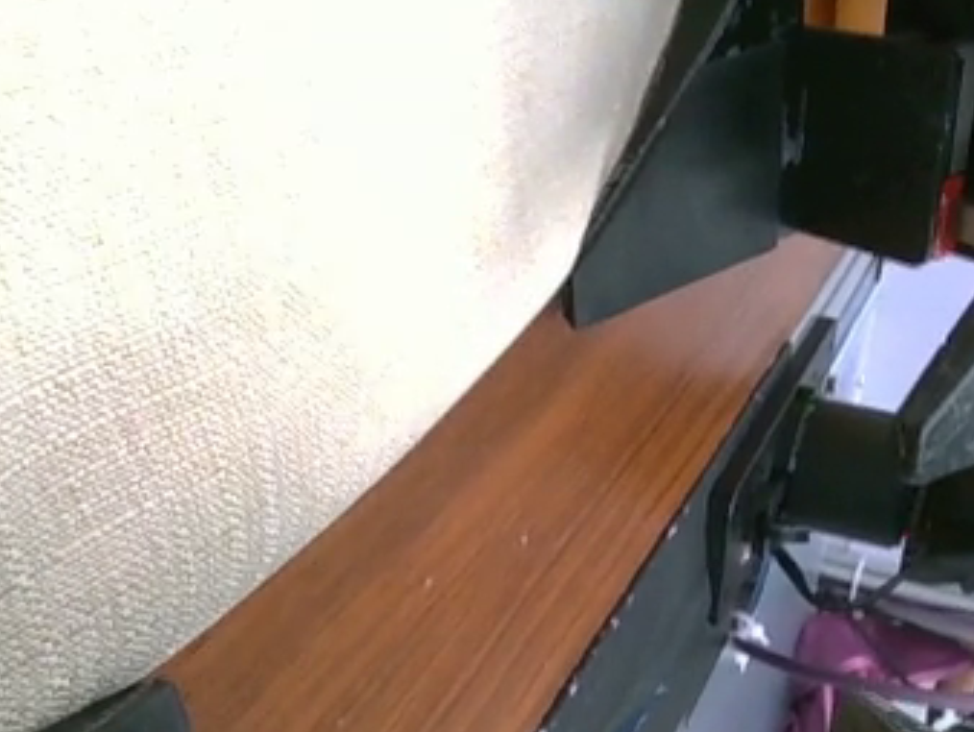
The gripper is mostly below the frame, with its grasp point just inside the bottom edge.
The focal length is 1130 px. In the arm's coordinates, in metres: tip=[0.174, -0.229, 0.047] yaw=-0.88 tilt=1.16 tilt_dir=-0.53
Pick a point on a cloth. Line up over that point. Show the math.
Cloth: pixel (96, 183)
Where the gripper would land: (227, 628)
Gap right in the picture ≈ -0.012 m
Gap up in the picture ≈ 0.067 m
Picture right, in the arm's axes = (cos(yaw), sin(yaw)) = (cos(-0.88), sin(-0.88)) = (0.637, -0.771)
Picture up, in the arm's axes = (-sin(yaw), cos(yaw)) = (0.771, 0.637)
Move = gap right · picture right + gap up · picture up = -0.012 · (0.637, -0.771) + 0.067 · (0.771, 0.637) = (0.044, 0.052) m
Goal = tip + move = (0.174, -0.229) + (0.044, 0.052) = (0.218, -0.177) m
Distance to move = √(0.044² + 0.052²) = 0.068 m
Already lined up (within 0.02 m)? 0.068 ≥ 0.02, so no
